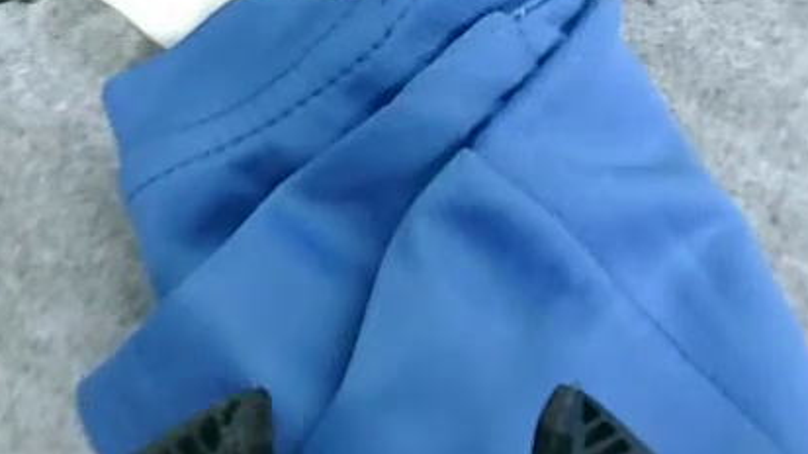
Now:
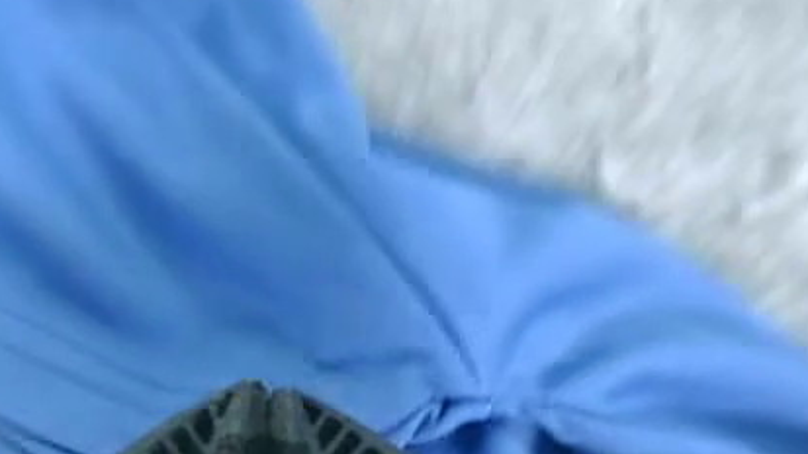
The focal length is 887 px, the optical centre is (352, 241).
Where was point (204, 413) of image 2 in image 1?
on the gripper
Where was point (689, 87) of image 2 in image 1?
out of view
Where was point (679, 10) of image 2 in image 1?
out of view
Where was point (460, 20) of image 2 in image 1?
out of view
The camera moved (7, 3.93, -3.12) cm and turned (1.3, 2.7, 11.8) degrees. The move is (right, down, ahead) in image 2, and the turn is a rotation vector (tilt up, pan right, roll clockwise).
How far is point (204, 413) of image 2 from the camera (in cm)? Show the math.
In image 1: it moves with the camera, so can't triangulate
Estimated depth ≈ 11.8 cm
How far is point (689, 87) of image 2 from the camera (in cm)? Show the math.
In image 1: out of view, so can't triangulate
Estimated depth ≈ 18.8 cm
